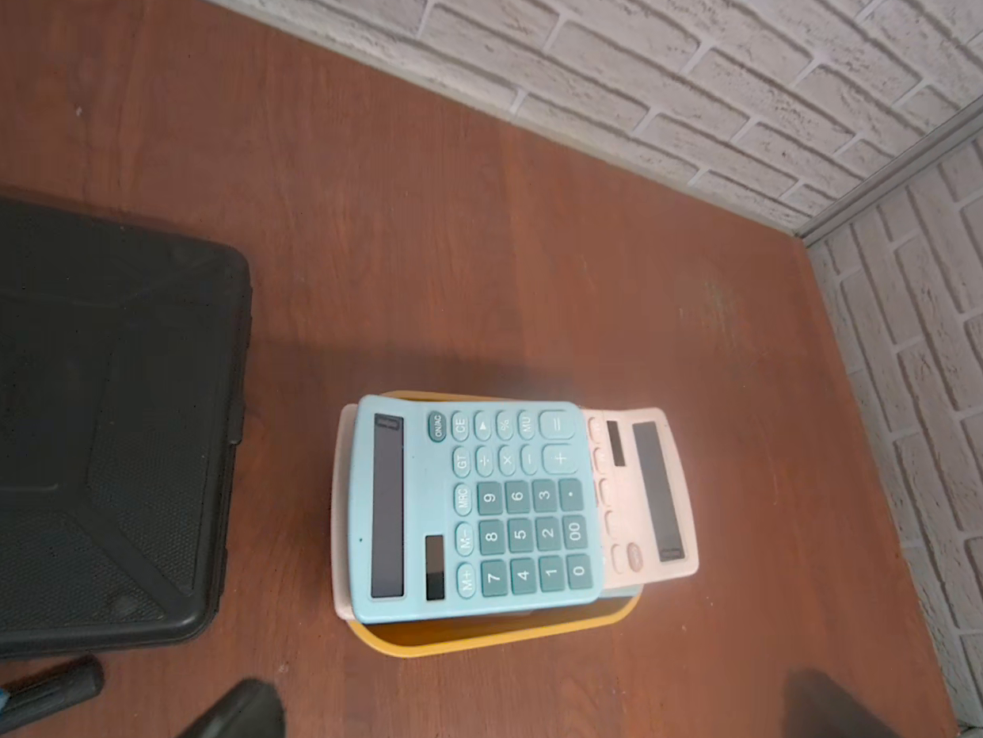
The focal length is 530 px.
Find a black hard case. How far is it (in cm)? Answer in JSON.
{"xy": [19, 436], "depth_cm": 26.6}
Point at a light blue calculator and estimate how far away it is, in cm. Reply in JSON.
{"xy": [470, 507], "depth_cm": 32.4}
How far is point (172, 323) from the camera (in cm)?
31.9
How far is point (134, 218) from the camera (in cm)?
38.8
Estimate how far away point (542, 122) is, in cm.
68.5
